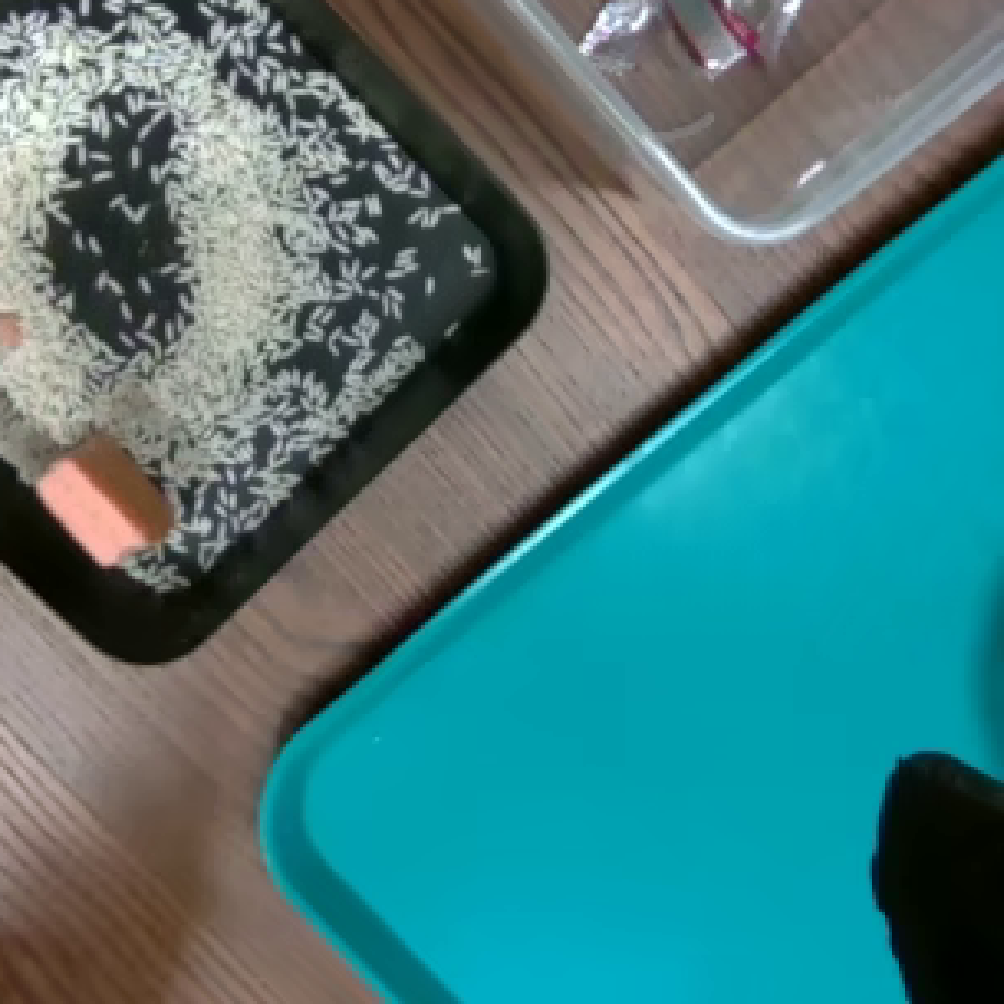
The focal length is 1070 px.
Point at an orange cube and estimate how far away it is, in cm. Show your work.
Position in the image: (97, 492)
Opposite edges: (67, 455), (143, 547)
Size in the image = sqrt((143 - 67)^2 + (547 - 455)^2) = 119 px
Real size ≈ 3.6 cm
Distance = focal length * real size / size in the image = 1070 * 3.6 / 119 = 32.4 cm
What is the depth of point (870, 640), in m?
0.374
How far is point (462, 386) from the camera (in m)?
0.338
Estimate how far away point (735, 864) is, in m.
0.389
